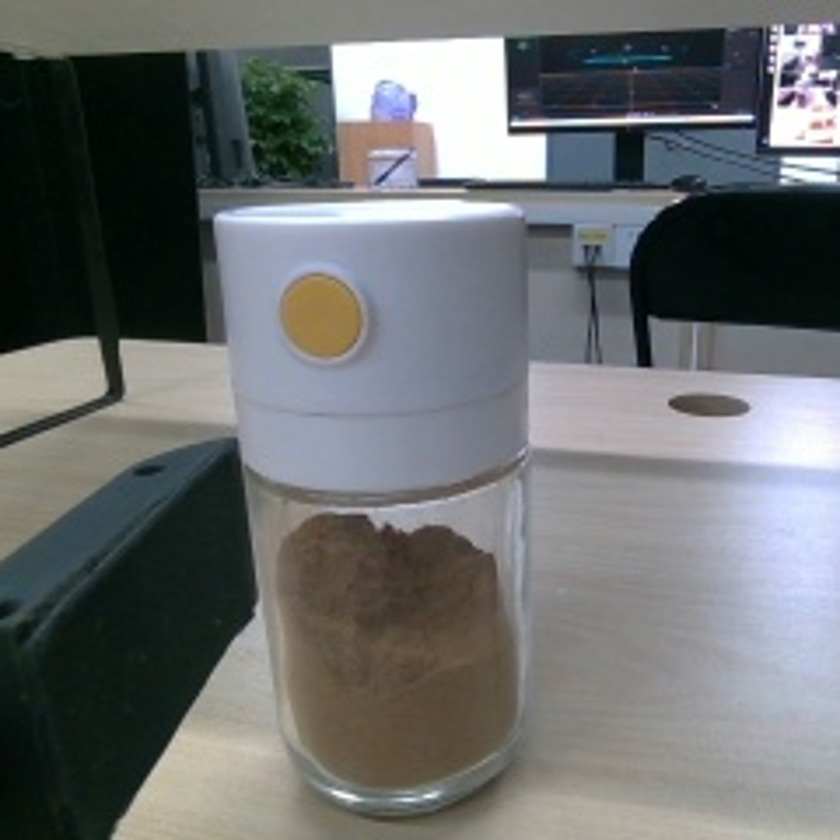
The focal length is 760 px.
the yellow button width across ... 14 mm
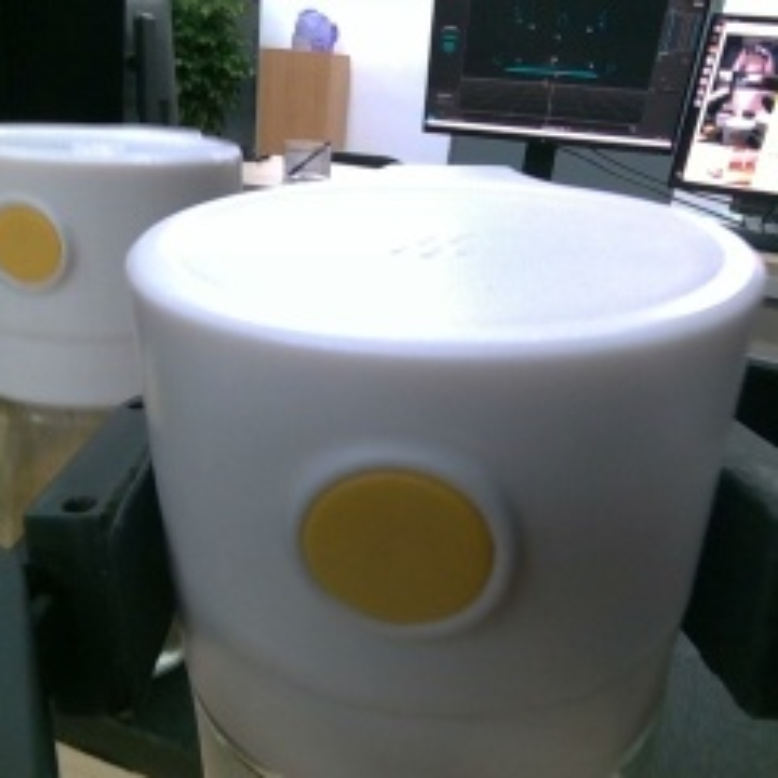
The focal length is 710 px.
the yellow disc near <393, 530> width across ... 15 mm
